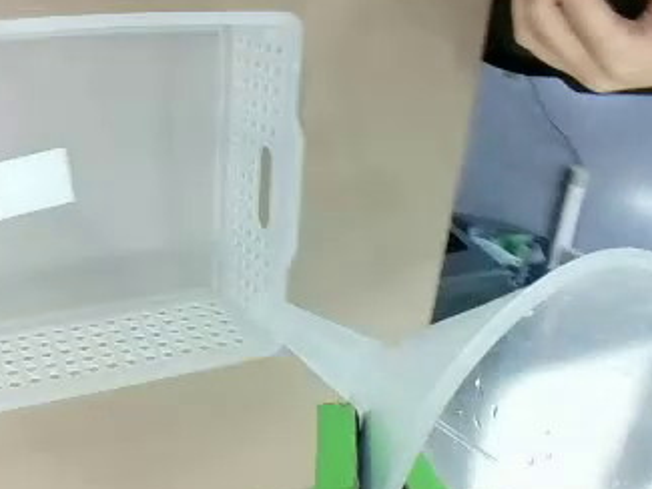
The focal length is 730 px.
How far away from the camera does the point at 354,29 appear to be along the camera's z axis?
1.580ft

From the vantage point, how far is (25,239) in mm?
423

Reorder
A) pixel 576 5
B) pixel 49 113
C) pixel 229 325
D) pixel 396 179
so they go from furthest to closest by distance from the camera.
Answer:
pixel 396 179
pixel 229 325
pixel 49 113
pixel 576 5

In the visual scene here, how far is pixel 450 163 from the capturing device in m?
0.569

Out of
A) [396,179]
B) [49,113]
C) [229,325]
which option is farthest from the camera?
[396,179]

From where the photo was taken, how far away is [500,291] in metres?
1.310

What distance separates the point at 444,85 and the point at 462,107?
0.090 ft

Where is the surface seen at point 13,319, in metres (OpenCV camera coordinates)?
(-0.201, 0.047, 0.437)

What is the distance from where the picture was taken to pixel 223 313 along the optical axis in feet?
1.589

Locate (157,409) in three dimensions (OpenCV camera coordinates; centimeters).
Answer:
(-12.5, 12.1, 51.8)

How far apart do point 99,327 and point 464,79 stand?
0.324 m

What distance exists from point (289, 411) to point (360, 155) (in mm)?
216

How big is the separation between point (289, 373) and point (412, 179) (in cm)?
18.0

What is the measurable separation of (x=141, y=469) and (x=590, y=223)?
177.6 cm

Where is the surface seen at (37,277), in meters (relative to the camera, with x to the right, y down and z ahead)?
(-0.183, 0.020, 0.435)

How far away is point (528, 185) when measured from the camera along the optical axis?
72.68 inches

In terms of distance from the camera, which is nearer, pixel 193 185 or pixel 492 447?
pixel 492 447

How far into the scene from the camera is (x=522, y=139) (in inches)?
69.86

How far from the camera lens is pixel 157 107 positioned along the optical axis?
17.15 inches

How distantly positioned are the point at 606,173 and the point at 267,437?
5.543 ft

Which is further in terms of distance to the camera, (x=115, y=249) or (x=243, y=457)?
(x=243, y=457)

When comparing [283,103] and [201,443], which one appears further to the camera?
[201,443]

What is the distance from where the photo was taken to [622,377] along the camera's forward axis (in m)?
0.183
